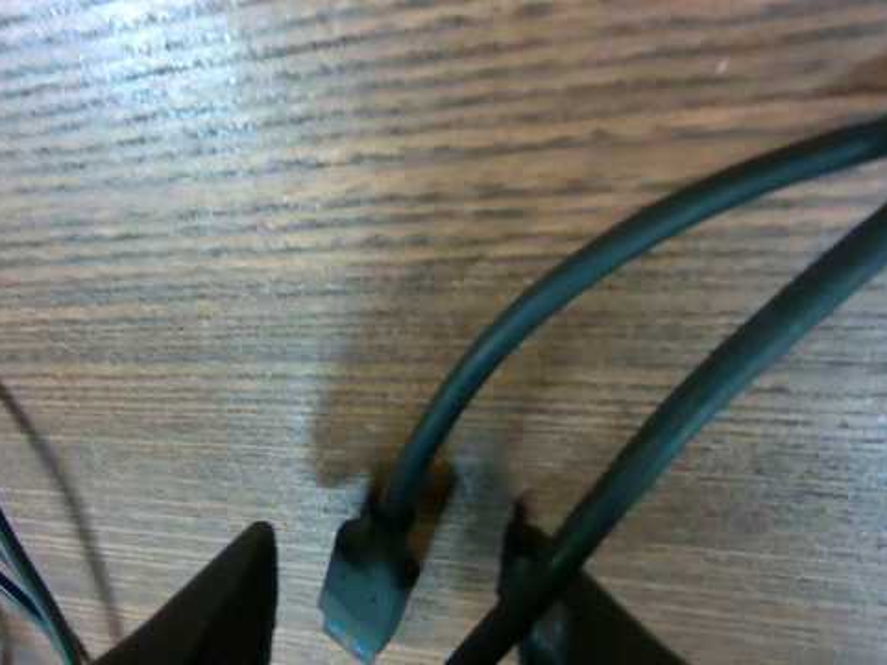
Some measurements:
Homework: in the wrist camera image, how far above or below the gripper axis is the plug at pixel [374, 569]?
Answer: Down: 4 millimeters
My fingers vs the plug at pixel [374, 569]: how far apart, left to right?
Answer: Left: 4 millimeters
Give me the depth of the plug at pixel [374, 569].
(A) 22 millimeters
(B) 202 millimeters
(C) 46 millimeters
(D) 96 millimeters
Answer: D
